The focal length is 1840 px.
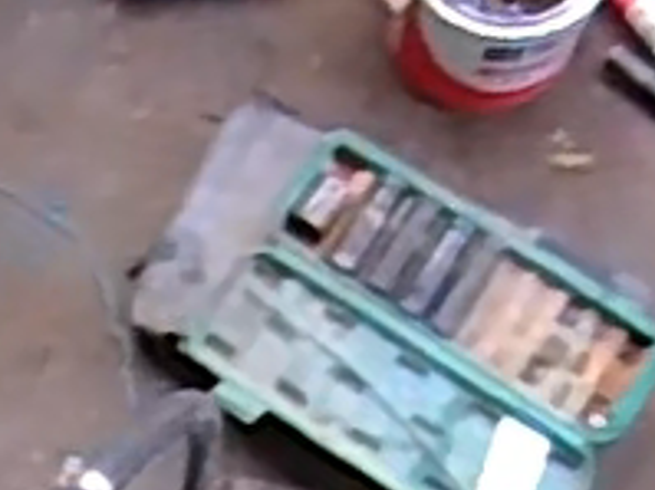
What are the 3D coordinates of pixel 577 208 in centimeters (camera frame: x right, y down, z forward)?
(18.7, -2.8, 141.1)

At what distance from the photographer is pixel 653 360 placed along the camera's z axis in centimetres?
129.2

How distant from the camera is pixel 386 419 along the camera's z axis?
1287mm

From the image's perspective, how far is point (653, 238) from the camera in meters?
1.395

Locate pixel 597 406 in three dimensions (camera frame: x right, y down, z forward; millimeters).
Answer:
(183, 109, 1293)

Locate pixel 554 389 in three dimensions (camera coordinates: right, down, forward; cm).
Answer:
(15.5, 9.9, 129.7)

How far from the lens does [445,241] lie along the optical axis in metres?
1.291

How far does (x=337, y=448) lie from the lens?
1.290 m

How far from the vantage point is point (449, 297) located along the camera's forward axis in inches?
50.90

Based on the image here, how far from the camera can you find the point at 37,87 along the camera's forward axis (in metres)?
1.406

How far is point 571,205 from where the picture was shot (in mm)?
1411

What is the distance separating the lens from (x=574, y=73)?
1426mm

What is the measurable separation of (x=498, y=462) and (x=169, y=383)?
0.772 feet
